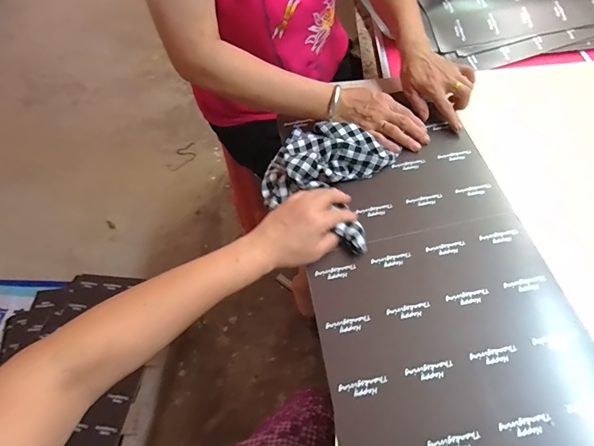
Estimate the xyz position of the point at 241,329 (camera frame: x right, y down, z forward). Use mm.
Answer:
(-176, 350, 1210)

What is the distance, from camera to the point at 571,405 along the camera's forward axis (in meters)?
0.359

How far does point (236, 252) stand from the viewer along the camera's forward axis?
436mm

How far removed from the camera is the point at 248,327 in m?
1.211

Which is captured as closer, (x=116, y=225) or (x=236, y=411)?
(x=236, y=411)

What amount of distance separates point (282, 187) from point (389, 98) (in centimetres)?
24.8

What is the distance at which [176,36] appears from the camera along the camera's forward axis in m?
0.524

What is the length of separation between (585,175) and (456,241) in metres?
0.350

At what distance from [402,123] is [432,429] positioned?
0.437 metres

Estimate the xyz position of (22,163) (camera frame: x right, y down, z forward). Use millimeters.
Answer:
(-1164, -255, 1662)

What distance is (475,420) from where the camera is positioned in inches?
14.33

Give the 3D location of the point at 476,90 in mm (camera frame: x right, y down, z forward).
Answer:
(358, -263, 687)

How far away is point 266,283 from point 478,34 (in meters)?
0.941

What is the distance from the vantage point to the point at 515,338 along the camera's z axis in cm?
40.3

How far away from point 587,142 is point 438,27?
0.384 meters

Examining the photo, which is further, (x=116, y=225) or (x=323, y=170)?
(x=116, y=225)

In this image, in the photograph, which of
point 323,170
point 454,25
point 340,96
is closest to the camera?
point 323,170

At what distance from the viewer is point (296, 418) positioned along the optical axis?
64.9 centimetres

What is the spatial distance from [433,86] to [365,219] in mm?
277

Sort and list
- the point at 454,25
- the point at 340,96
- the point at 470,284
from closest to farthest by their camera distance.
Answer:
the point at 470,284
the point at 340,96
the point at 454,25

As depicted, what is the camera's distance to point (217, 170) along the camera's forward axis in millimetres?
1633

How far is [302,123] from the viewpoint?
0.657m

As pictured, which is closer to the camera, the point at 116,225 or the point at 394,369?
the point at 394,369
